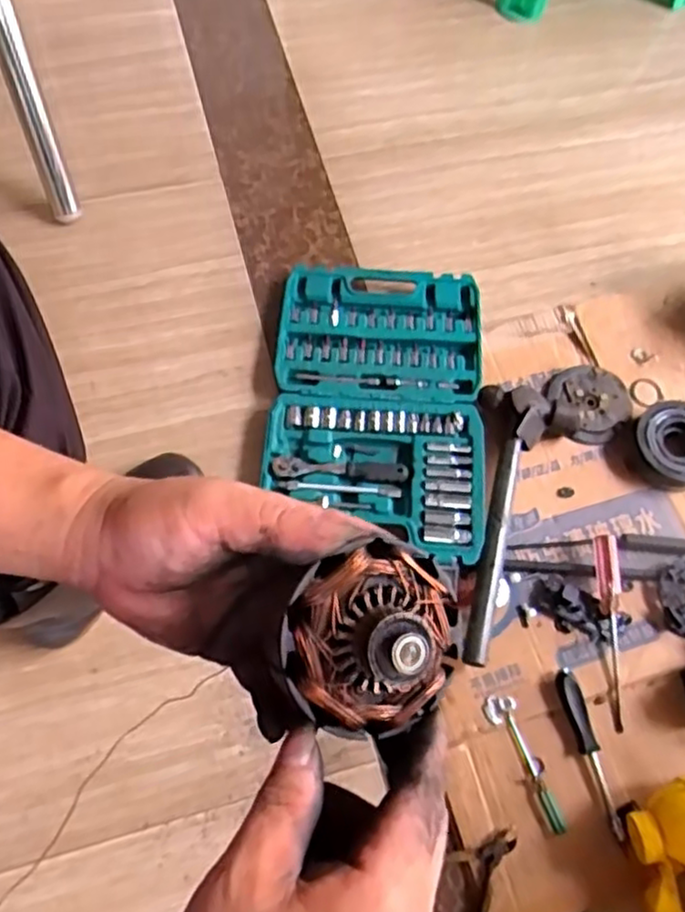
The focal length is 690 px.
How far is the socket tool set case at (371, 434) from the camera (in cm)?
83.9
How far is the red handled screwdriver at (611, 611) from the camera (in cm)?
71.7
